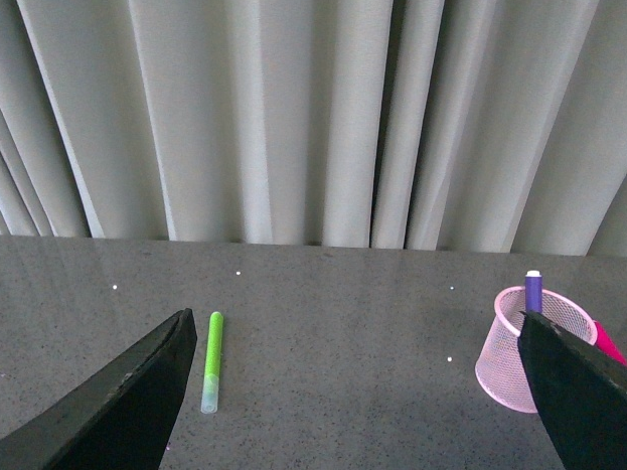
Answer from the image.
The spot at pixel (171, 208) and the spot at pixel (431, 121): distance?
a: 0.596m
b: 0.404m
b
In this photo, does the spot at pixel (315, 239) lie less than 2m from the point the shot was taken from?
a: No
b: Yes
b
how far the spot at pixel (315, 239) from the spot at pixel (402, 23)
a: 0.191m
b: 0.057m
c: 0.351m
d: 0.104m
c
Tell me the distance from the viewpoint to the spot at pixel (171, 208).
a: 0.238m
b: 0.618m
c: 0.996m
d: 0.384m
b
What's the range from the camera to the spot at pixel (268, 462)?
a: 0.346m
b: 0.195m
a
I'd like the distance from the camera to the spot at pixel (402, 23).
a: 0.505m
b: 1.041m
a
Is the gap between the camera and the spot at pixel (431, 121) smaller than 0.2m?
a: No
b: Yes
a
